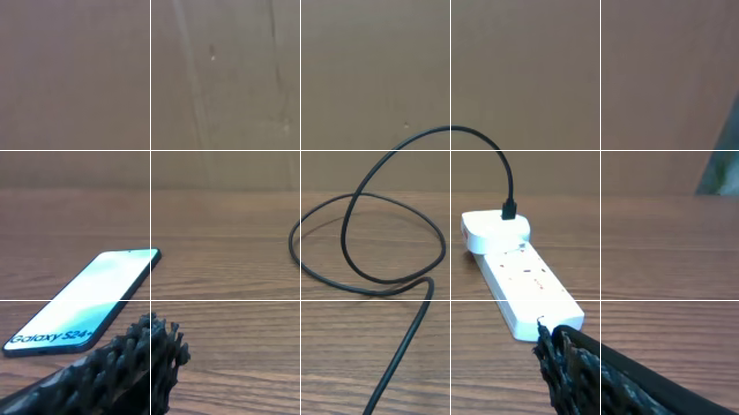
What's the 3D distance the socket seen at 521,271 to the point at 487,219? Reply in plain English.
Somewhere around 0.067 m.
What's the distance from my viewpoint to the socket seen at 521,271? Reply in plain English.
Depth: 0.376 m.
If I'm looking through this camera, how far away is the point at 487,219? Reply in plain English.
Close to 0.413 m.
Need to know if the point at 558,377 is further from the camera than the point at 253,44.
No
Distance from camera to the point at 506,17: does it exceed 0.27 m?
Yes
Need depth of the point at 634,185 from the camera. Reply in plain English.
0.589 m or so.
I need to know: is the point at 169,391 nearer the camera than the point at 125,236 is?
Yes
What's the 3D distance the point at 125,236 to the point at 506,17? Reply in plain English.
The distance is about 0.602 m.
